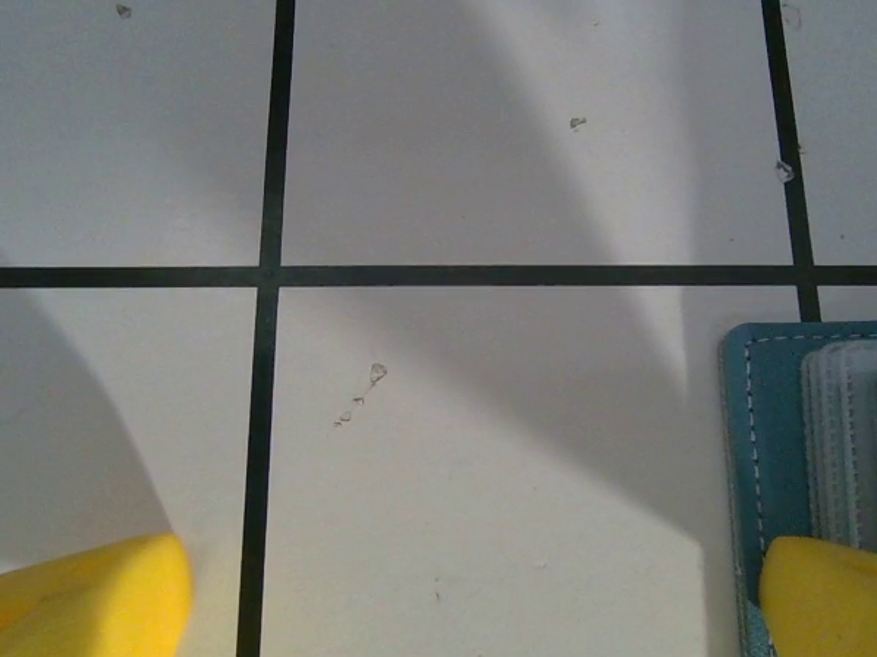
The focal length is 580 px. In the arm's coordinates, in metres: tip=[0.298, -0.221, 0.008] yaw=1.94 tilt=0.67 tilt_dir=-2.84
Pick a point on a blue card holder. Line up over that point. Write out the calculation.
Blue card holder: pixel (760, 352)
Spot straight below the gripper: (473, 563)
Error right in the picture ≈ 0.051 m
Error up in the picture ≈ 0.035 m
Picture right, in the arm's axes = (cos(yaw), sin(yaw)) = (cos(1.94), sin(1.94)) = (-0.361, 0.933)
Picture up, in the arm's axes = (-sin(yaw), cos(yaw)) = (-0.933, -0.361)
Move = error right × picture right + error up × picture up = 0.051 × (-0.361, 0.933) + 0.035 × (-0.933, -0.361) = (-0.051, 0.035) m
Goal = tip + move = (0.298, -0.221) + (-0.051, 0.035) = (0.247, -0.186) m
Distance to move = √((-0.051)² + 0.035²) = 0.062 m
Lined up before the move (within 0.02 m)? 0.062 ≥ 0.02, so no
